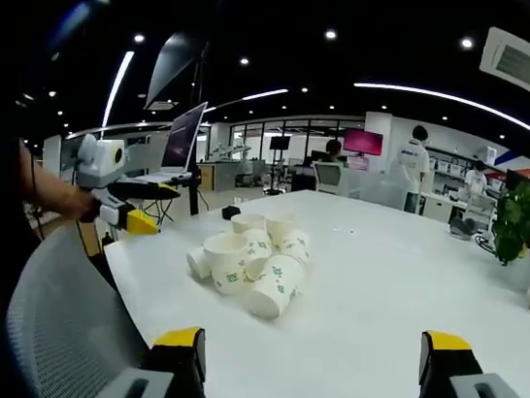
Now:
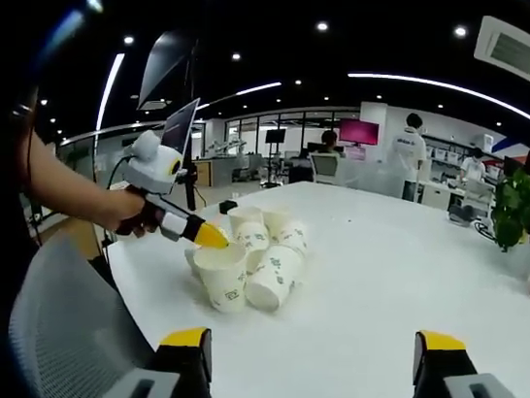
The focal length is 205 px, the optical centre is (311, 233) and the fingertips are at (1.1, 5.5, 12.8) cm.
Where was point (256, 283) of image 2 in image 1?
[257, 291]
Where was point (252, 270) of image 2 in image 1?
[254, 278]
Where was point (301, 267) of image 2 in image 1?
[302, 276]
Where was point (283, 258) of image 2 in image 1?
[285, 267]
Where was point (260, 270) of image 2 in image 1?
[262, 278]
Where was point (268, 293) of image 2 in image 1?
[269, 301]
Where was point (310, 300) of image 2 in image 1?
[310, 308]
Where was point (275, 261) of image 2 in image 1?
[276, 270]
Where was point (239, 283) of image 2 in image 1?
[240, 291]
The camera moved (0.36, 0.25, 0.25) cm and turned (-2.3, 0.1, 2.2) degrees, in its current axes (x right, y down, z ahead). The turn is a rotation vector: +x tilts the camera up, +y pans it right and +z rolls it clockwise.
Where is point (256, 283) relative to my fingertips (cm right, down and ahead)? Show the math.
Match in image 1: (257, 291)
Lens distortion: small
With the camera's turn undone = (257, 291) rotated by (2.3, -0.1, -2.2) degrees = (259, 284)
Disparity in x = 259 - 256 = 3 px, too small to triangulate
Depth ≈ 25.1 cm
Right of the camera ≈ -7.0 cm
Down from the camera ≈ 6.4 cm
Offset = (right, down, depth) - fingertips = (-7.0, 6.4, 25.1) - (1.1, 5.5, 12.8) = (-8.1, 0.9, 12.3) cm
Would closing now pinch that exact spot? no
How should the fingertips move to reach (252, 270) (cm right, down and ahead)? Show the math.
Match in image 1: (254, 278)
Lens distortion: small
With the camera's turn undone = (254, 278) rotated by (2.3, -0.1, -2.2) degrees = (256, 272)
Disparity in x = 256 - 252 = 4 px, too small to triangulate
Depth ≈ 34.1 cm
Right of the camera ≈ -10.1 cm
Down from the camera ≈ 6.3 cm
Offset = (right, down, depth) - fingertips = (-10.1, 6.3, 34.1) - (1.1, 5.5, 12.8) = (-11.2, 0.8, 21.3) cm
Would closing now pinch that exact spot? no
